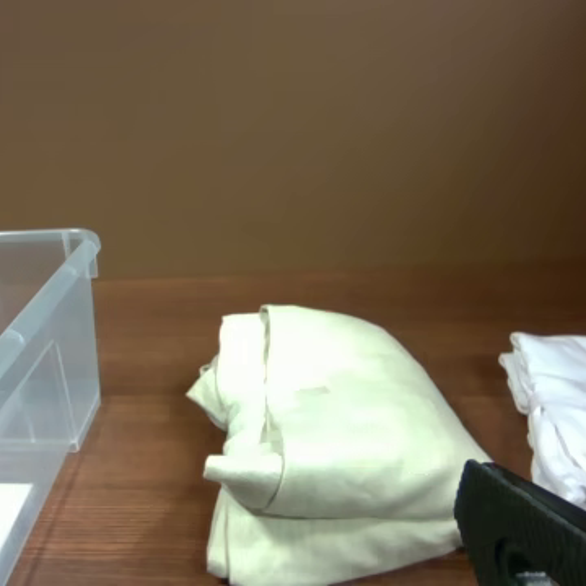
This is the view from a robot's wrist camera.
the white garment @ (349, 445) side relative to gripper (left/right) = right
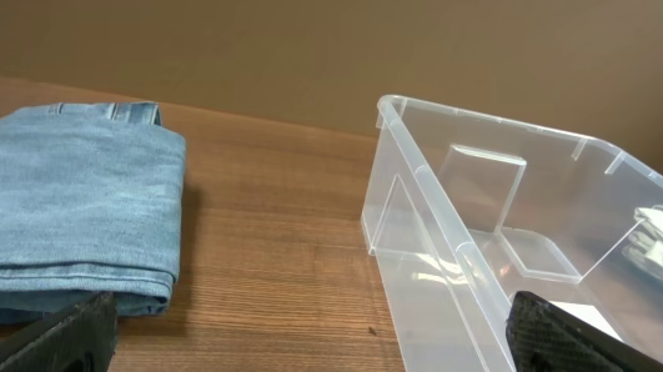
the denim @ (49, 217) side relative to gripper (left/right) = left
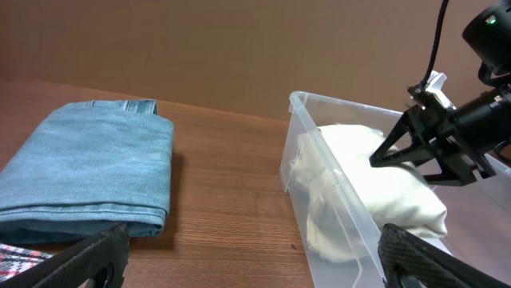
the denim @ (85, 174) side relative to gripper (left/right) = left
